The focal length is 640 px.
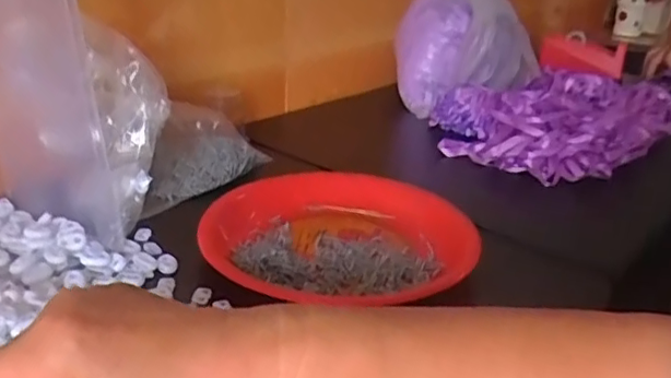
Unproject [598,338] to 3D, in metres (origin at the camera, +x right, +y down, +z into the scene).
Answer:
(0.125, 0.071, 0.305)

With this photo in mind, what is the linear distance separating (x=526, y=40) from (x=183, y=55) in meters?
0.604

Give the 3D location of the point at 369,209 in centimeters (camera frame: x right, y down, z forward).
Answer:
(3.3, 2.0, 61.9)

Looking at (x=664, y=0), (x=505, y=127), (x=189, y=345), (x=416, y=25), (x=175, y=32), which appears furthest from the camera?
(x=664, y=0)

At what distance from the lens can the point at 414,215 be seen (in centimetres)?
59.0

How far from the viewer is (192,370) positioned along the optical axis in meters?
0.253

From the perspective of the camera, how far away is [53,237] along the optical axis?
0.511 metres

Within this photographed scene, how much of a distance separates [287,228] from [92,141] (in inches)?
7.13

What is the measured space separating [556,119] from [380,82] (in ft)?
0.923

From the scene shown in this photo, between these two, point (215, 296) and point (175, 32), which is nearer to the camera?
point (215, 296)

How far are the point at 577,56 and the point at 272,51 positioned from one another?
58.9 centimetres

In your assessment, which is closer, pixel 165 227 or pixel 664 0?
pixel 165 227

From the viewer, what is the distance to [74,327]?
0.805ft

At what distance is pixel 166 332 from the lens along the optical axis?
0.848ft

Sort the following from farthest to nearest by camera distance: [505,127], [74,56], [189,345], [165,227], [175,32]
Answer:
[175,32] → [505,127] → [165,227] → [74,56] → [189,345]

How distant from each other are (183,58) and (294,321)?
979mm

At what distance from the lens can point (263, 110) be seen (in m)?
1.152

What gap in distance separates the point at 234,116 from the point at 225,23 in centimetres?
29.9

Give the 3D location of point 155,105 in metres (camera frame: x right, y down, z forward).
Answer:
(-0.147, -0.068, 0.524)

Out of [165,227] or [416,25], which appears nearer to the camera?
[165,227]

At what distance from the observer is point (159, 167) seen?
25.12 inches

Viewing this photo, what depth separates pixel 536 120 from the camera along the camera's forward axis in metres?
0.795

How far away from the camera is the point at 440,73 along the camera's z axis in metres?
0.915
